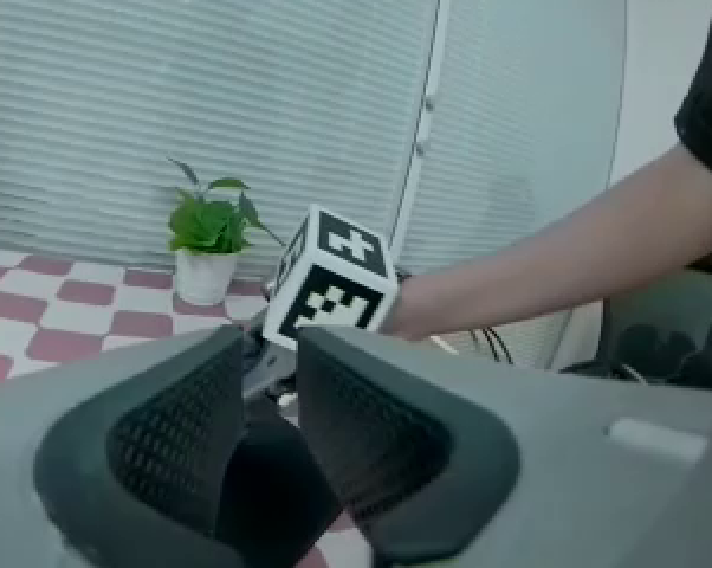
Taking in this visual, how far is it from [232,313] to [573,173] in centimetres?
122.7

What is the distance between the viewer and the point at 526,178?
1049 millimetres

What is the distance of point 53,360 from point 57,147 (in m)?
0.378

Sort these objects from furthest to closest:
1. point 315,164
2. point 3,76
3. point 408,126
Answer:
point 408,126 → point 315,164 → point 3,76

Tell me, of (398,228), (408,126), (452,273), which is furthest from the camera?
(398,228)

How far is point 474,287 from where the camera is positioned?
0.257 metres

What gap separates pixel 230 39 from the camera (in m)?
0.498

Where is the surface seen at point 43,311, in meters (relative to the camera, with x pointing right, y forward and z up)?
(-0.399, 0.377, -0.068)

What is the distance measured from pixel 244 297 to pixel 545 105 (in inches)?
40.44

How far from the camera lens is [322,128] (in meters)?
0.664

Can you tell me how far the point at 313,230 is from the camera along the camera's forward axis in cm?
23.0

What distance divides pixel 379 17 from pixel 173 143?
50.8 centimetres

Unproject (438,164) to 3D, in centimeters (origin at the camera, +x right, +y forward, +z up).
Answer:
(20.9, 84.6, 27.8)

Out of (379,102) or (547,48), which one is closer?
(379,102)

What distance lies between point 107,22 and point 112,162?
251mm

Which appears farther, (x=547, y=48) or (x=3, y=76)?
(x=547, y=48)

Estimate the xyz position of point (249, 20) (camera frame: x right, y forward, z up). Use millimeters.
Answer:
(-177, 498, 466)

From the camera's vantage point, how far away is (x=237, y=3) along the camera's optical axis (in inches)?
18.64

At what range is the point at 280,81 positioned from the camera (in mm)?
579

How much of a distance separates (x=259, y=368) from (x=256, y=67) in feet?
1.760

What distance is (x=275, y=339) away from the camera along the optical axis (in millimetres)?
229

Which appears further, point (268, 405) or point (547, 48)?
point (547, 48)

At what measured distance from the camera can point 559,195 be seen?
3.877 feet
